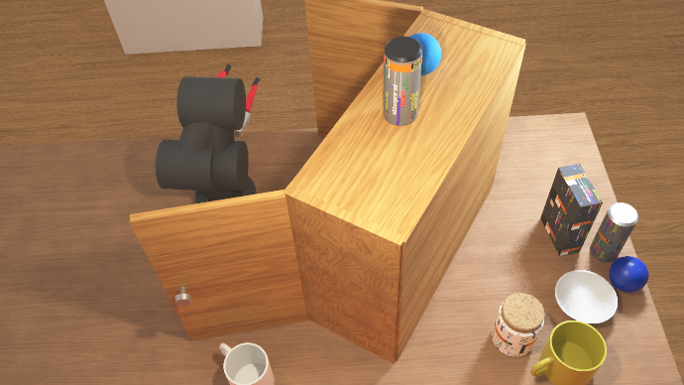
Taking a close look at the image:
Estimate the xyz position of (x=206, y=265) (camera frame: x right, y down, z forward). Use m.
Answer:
(-0.214, 0.115, 1.028)

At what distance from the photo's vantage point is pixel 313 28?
4.166 ft

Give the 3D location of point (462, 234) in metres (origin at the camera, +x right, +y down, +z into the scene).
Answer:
(0.237, 0.083, 1.293)

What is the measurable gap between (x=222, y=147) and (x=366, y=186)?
43.7 centimetres

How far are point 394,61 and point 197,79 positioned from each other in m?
0.491

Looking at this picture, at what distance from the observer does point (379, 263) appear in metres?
0.934

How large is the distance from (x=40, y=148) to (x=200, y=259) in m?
0.754

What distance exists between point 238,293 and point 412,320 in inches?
12.26

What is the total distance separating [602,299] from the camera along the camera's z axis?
123.5cm

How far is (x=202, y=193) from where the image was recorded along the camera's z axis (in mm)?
1390

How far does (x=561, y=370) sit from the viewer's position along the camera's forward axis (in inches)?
43.45

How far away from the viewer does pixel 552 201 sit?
1.284 meters

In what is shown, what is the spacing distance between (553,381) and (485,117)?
483mm

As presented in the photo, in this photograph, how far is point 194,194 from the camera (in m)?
1.434

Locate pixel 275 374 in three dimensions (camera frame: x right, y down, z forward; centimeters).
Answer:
(-12.1, 32.9, 117.8)

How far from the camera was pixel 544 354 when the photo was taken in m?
1.144

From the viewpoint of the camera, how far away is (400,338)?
112.7cm

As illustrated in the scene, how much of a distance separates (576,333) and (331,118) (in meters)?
0.671
